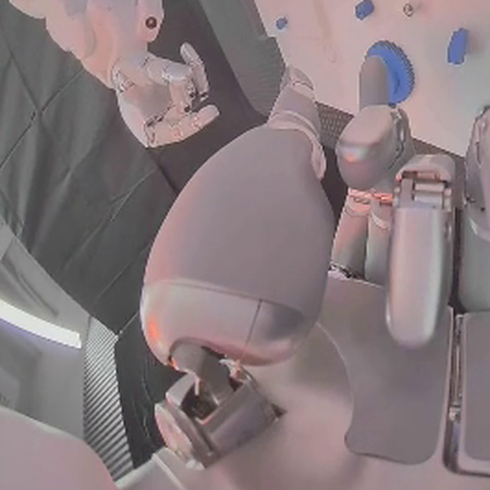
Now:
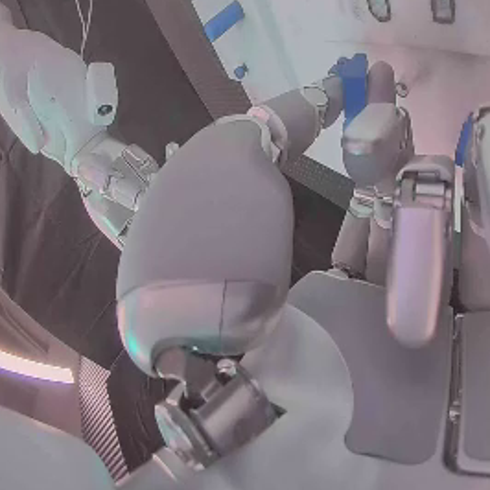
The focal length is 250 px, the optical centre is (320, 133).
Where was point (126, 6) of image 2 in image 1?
out of view
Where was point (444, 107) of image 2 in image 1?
[441, 27]
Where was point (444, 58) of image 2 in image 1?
out of view
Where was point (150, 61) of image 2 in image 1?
[183, 38]
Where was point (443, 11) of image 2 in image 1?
out of view
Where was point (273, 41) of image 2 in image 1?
out of view
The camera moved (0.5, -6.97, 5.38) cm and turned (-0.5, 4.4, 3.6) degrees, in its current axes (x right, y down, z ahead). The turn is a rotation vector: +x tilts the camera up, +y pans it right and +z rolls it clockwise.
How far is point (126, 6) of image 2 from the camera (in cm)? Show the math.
Match in image 1: out of view, so can't triangulate
Depth ≈ 79.6 cm
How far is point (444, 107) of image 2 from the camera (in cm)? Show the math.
Match in image 1: (441, 27)
Lens distortion: too large to triangulate
Depth ≈ 15.1 cm
